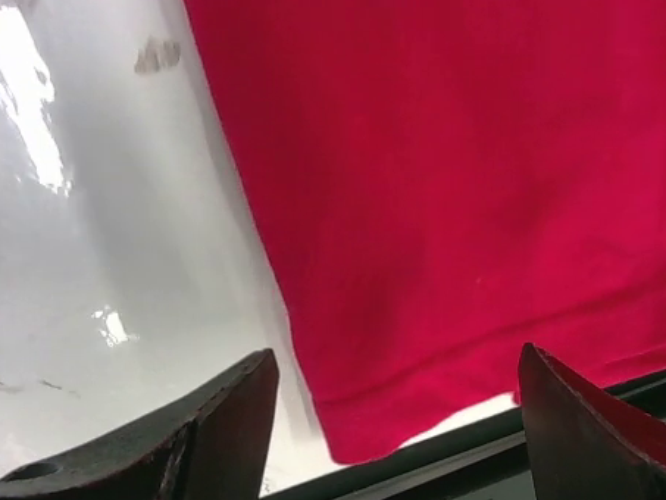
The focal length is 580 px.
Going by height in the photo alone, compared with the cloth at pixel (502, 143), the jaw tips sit lower.
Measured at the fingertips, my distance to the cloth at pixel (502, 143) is 0.07 m.
